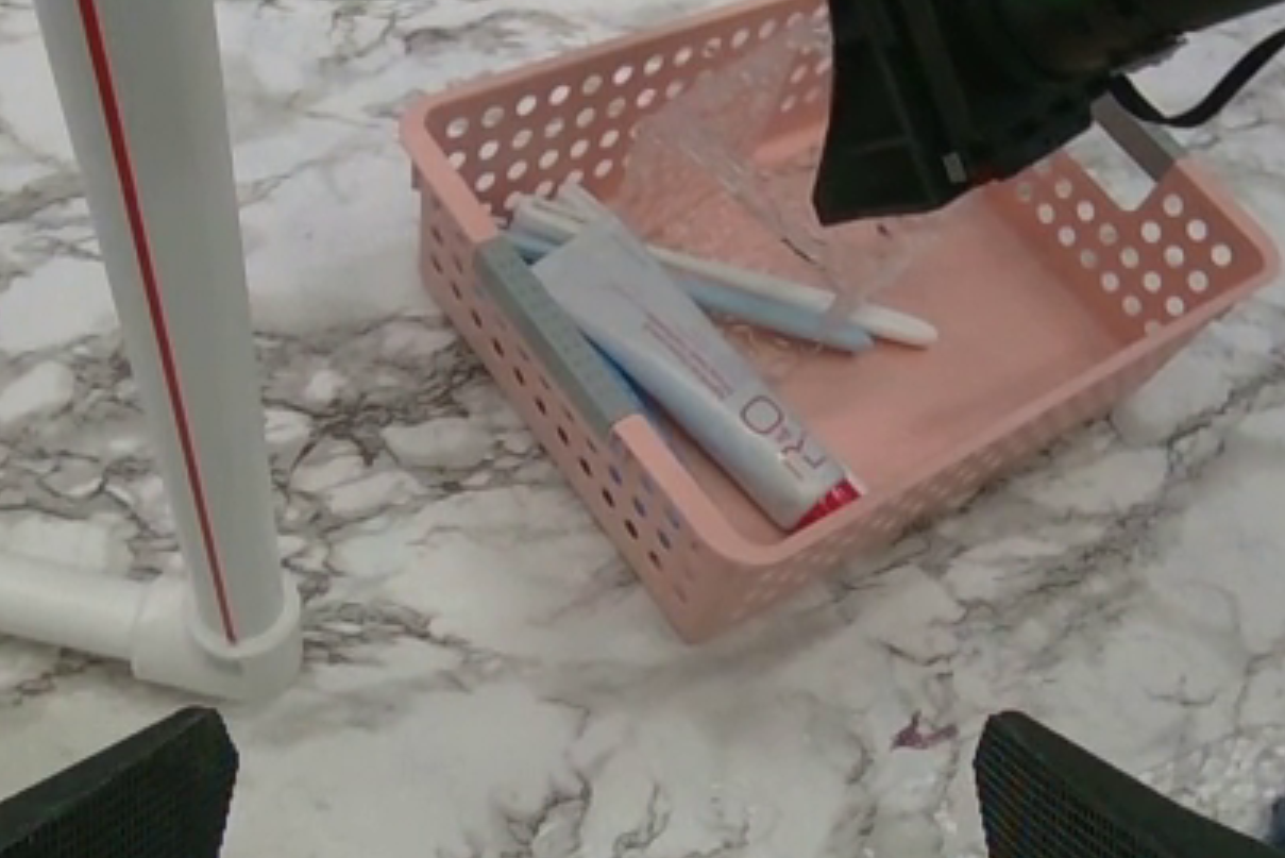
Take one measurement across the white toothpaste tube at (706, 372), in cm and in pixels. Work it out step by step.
Physical span ≈ 3.4 cm
Edges: (665, 410), (732, 350)
Span in the image = √((732 - 665)² + (410 - 350)²) = 90 px
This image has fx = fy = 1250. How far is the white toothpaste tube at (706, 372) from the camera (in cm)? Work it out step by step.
Depth = focal length · physical span / span in the image = 1250 · 3.4 / 90 = 47.2 cm
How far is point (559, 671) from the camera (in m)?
0.436
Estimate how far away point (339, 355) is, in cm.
47.7
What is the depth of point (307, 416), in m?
0.461
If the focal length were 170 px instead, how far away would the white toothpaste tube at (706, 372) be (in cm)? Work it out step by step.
Depth = focal length · physical span / span in the image = 170 · 3.4 / 90 = 6.4 cm
